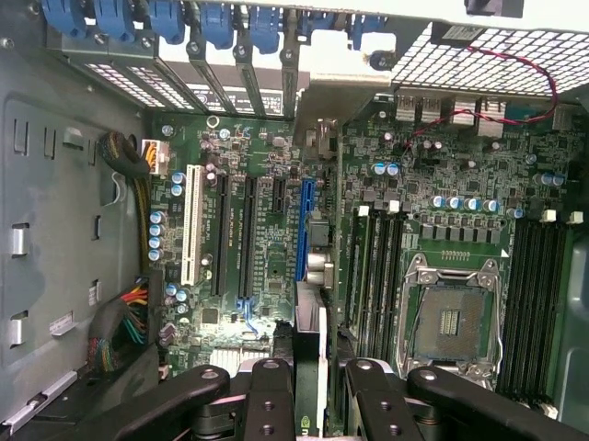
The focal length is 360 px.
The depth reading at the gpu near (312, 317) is fourteen centimetres.
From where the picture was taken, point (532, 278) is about twenty-seven centimetres away.
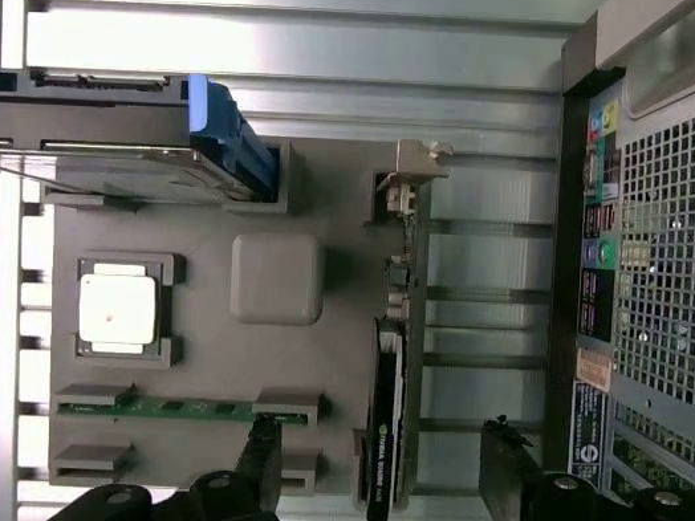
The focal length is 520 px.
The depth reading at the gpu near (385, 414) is twenty-three centimetres.
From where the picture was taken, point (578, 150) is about twenty-nine centimetres away.
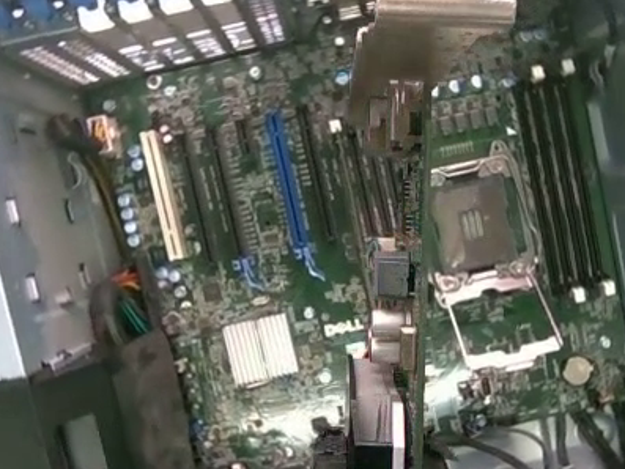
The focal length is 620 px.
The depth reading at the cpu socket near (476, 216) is forty-one centimetres.
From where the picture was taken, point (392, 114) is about fourteen centimetres away.
